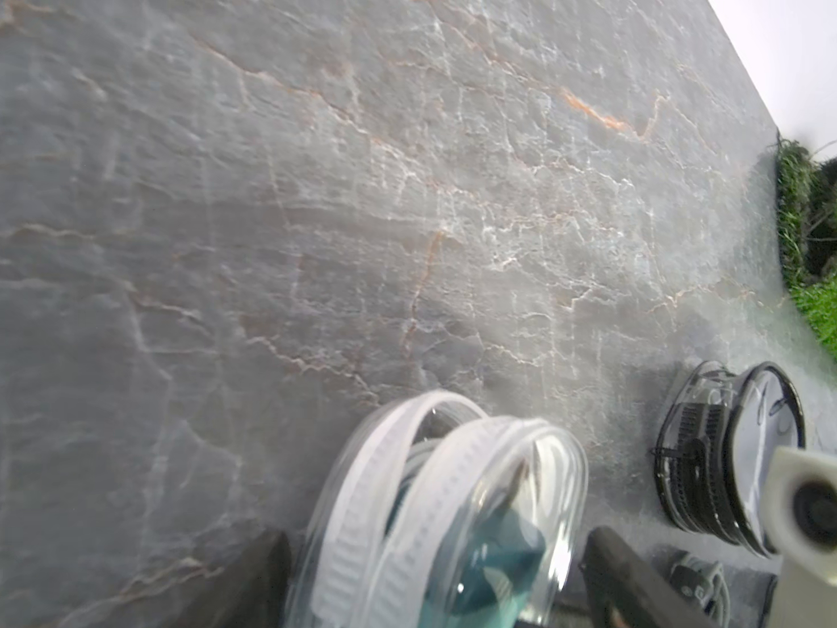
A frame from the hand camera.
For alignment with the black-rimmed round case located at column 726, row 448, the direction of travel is right.
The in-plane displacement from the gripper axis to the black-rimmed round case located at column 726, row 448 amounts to 14.2 cm right and 3.9 cm down.
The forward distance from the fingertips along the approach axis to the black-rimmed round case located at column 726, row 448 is 7.8 cm.
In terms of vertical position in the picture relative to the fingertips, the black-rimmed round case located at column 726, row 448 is further up.
